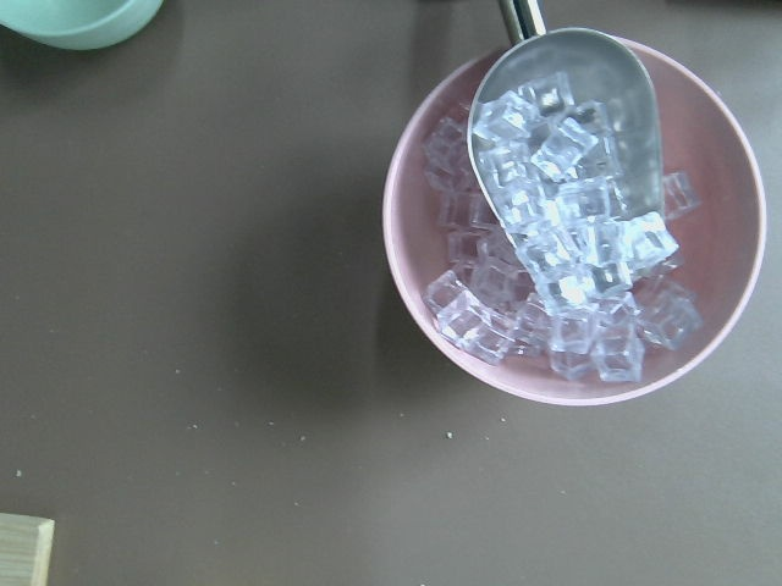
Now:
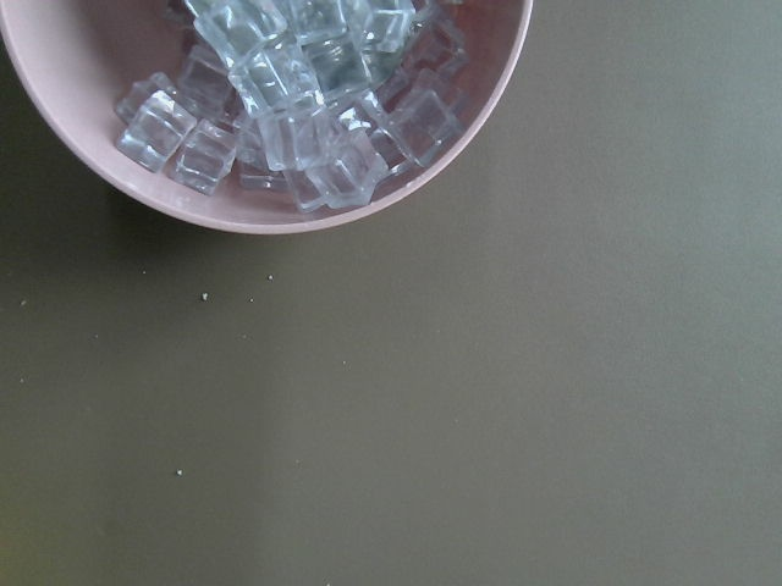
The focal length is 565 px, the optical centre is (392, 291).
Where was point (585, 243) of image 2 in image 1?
[756, 395]
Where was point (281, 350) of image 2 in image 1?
[511, 482]
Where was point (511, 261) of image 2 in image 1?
[697, 410]
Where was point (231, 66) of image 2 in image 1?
[537, 279]
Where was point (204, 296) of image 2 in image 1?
[449, 434]
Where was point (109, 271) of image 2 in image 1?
[373, 413]
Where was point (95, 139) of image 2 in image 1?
[435, 330]
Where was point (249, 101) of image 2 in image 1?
[547, 304]
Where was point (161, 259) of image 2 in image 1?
[415, 404]
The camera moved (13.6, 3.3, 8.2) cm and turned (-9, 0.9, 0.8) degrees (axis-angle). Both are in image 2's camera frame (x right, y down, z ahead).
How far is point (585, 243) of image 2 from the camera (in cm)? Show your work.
Match in image 1: (756, 395)
Lens distortion: small
Corrected for the turn = (756, 395) rotated by (9, -0.9, -0.8) degrees = (739, 300)
Parallax in x = 739 - 585 = 154 px
Pixels from centre = 739 - 392 = 347 px
Depth = (focal length × move right - pixels from centre × move ahead) / parallax = (565 × 13.6 - 347 × 8.2) / 154 = (7684 - 2845.4) / 154 = 4838.6 / 154 = 31.4 cm
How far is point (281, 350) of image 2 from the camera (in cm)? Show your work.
Match in image 1: (511, 482)
Lens distortion: small
Corrected for the turn = (511, 482) rotated by (9, -0.9, -0.8) degrees = (499, 385)
Parallax in x = 499 - 281 = 218 px
Pixels from centre = 499 - 392 = 107 px
Depth = (focal length × move right - pixels from centre × move ahead) / parallax = (565 × 13.6 - 107 × 8.2) / 218 = (7684 - 877.4) / 218 = 6806.6 / 218 = 31.2 cm
